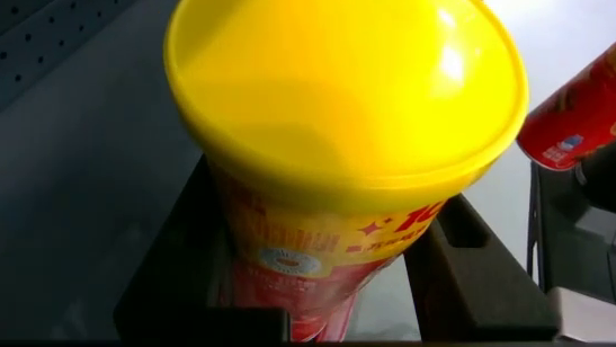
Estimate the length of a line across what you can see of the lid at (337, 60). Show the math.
Real size ~ 6.5 cm
Endpoints: (164, 48), (524, 75)
Size in the image = sqrt((524 - 164)**2 + (75 - 48)**2) = 361 px
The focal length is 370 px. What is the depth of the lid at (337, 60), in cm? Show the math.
Distance from the camera = focal length * real size / size in the image = 370 * 6.5 / 361 = 6.7 cm
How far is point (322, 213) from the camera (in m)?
0.060
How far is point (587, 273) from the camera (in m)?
0.393
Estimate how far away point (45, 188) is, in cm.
26.7
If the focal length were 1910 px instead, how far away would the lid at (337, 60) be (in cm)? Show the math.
Distance from the camera = focal length * real size / size in the image = 1910 * 6.5 / 361 = 34.4 cm
